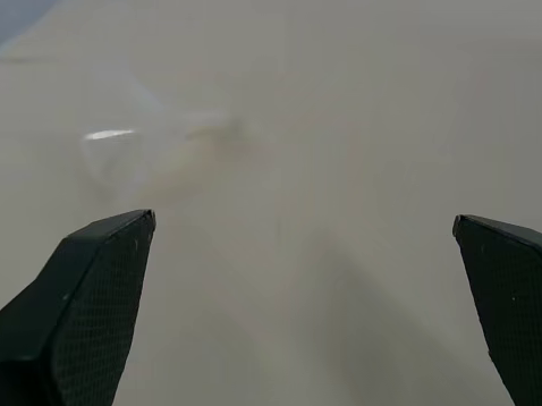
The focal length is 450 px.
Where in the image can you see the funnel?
[140,142]

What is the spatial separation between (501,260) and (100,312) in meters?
0.071

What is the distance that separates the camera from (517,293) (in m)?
0.076

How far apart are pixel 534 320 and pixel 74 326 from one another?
0.072 metres

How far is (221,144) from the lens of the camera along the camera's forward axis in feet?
0.836

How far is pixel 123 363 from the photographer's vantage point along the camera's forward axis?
77 mm

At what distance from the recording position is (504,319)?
0.266 feet

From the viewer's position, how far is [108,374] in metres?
0.072

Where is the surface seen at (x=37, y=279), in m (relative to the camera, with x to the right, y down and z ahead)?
(-0.034, 0.011, 0.066)

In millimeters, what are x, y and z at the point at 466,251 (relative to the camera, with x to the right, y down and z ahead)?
(43, 11, 97)

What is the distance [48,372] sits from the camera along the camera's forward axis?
0.189ft

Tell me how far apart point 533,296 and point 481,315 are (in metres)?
0.019

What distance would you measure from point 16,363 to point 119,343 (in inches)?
0.86

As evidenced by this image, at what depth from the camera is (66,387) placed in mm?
61

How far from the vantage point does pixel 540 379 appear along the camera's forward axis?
0.071 metres
